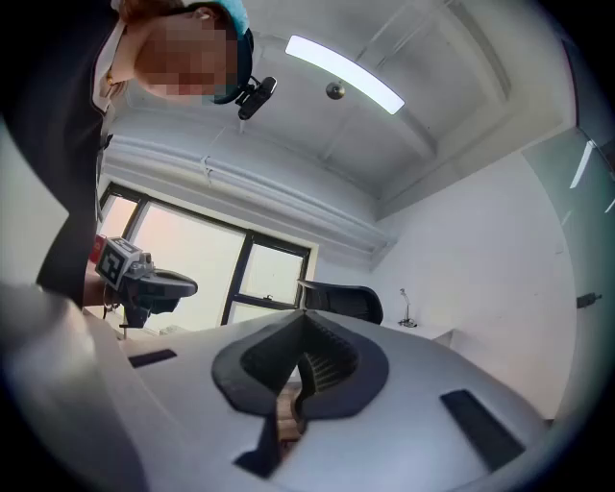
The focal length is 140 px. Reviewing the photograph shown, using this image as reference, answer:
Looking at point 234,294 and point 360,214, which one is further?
point 360,214

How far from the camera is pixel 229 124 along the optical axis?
68.43 inches

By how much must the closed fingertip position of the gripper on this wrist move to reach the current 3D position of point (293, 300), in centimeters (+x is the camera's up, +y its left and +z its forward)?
(-77.4, 20.9, 188.0)

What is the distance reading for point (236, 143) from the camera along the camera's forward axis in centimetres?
172.2

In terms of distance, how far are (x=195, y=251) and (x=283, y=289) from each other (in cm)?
128.4

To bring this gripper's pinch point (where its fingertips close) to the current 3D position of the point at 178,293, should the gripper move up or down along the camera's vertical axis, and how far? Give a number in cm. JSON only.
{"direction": "down", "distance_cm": 3.9}

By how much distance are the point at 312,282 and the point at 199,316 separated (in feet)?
5.970

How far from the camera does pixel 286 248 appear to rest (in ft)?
6.811

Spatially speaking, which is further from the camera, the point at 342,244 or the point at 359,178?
the point at 359,178

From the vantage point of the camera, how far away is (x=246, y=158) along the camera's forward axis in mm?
1732

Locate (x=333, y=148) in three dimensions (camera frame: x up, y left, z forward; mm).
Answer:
(1487, -398, 2041)

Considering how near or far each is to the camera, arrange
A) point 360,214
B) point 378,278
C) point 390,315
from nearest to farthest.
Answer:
point 390,315 → point 378,278 → point 360,214

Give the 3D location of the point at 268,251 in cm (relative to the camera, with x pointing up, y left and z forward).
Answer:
(-12.3, 56.4, 199.6)

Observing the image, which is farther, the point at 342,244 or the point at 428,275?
the point at 342,244

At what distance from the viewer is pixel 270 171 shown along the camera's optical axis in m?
1.840

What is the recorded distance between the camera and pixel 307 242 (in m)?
2.014

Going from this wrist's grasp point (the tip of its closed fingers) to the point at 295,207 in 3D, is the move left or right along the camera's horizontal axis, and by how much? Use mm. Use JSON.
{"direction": "left", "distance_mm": 145}

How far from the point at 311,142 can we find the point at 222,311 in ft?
9.020

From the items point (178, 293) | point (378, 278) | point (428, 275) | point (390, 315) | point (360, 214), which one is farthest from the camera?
point (360, 214)

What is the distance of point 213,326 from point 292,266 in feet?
4.344

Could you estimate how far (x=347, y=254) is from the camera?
2.223 meters

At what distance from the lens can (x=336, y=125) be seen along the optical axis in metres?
1.737

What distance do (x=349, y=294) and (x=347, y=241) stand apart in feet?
6.069

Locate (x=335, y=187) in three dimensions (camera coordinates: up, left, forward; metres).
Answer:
(0.902, -0.447, 2.283)

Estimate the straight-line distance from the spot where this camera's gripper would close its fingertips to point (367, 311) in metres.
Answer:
0.441

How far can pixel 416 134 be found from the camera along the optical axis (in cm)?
145.0

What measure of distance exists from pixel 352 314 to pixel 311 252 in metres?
1.695
